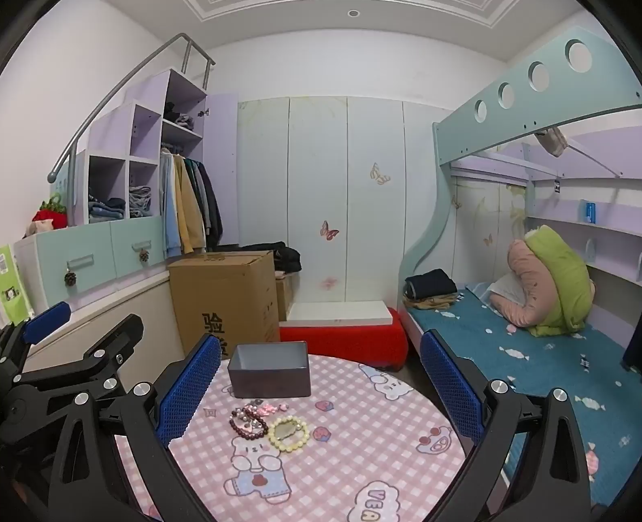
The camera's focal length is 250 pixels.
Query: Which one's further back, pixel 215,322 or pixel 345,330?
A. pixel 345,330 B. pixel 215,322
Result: A.
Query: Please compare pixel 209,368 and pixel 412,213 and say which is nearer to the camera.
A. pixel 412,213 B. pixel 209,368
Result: B.
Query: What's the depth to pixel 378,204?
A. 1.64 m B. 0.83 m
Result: A.
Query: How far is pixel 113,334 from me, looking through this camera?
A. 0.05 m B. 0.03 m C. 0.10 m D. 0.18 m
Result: C.
